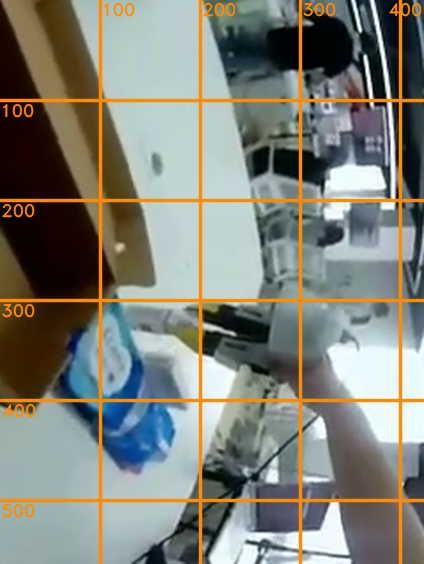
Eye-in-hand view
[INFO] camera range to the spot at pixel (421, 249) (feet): 18.0
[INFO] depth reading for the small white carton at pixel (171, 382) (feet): 1.8
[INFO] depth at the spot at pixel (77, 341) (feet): 1.0
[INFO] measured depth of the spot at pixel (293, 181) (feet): 8.6
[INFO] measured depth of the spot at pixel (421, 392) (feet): 15.9
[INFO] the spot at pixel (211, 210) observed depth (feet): 2.8
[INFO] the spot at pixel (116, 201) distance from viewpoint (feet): 1.5
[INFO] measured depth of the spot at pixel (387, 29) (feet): 15.6
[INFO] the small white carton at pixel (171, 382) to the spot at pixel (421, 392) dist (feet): 18.5
